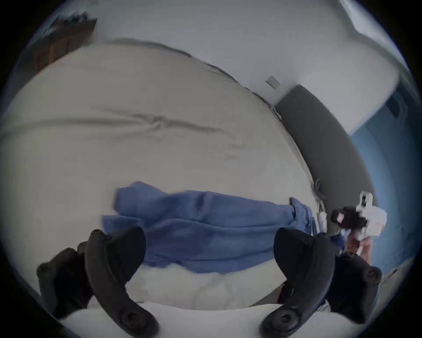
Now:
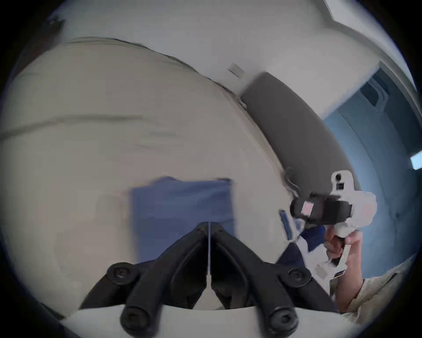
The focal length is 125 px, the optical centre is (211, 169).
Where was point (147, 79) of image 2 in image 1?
[209, 91]
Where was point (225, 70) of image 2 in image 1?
[263, 82]
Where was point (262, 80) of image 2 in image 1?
[296, 92]
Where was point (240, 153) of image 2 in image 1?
[285, 165]
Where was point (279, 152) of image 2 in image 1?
[310, 164]
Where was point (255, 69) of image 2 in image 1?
[289, 81]
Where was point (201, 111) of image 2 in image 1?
[255, 125]
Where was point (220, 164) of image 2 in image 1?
[276, 175]
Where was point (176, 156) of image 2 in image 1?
[252, 168]
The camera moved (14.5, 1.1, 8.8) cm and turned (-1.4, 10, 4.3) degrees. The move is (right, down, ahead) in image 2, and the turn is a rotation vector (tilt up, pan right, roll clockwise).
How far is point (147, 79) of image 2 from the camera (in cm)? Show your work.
In image 1: (209, 91)
Lens distortion: too large to triangulate
Depth ≈ 39.1 cm
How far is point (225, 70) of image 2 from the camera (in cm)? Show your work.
In image 1: (263, 82)
Lens distortion: too large to triangulate
Depth ≈ 104.0 cm
